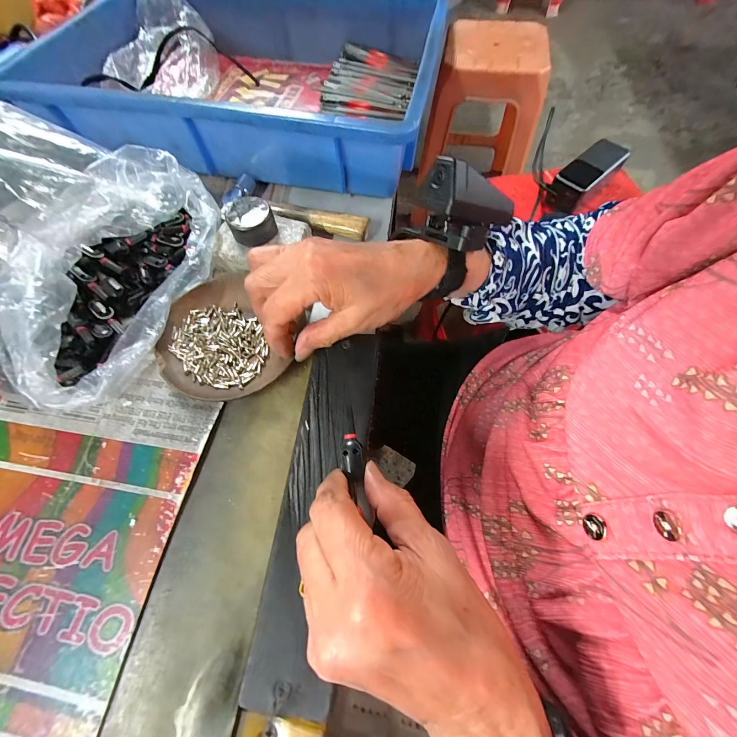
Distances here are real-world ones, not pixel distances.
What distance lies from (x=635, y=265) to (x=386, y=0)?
0.45 meters

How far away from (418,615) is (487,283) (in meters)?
0.22

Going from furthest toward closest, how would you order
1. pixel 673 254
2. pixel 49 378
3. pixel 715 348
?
1. pixel 49 378
2. pixel 673 254
3. pixel 715 348

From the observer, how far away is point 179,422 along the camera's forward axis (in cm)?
23.2

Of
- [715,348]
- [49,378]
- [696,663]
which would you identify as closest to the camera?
[696,663]

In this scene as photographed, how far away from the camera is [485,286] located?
0.829ft

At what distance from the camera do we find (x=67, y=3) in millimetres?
442

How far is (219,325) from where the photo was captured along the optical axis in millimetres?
260

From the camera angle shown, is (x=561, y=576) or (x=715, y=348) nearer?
(x=715, y=348)

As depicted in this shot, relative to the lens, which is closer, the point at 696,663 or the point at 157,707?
the point at 696,663

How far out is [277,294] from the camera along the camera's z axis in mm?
195

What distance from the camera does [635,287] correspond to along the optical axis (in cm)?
21.6

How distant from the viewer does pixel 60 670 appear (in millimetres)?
175

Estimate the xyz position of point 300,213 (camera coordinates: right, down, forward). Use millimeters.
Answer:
(-67, -151, 308)

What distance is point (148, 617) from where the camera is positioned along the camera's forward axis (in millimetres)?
186

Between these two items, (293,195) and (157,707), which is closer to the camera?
(157,707)

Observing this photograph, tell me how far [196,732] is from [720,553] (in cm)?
25.5

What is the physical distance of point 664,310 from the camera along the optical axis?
168 millimetres

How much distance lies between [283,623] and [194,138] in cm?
41.3

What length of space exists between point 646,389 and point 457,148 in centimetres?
132.7

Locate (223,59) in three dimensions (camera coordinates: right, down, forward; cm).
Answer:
(-20.1, -42.7, 43.6)

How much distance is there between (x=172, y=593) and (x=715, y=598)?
27.1 centimetres

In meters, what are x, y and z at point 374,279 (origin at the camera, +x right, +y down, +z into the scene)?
(0.004, -0.055, 0.195)
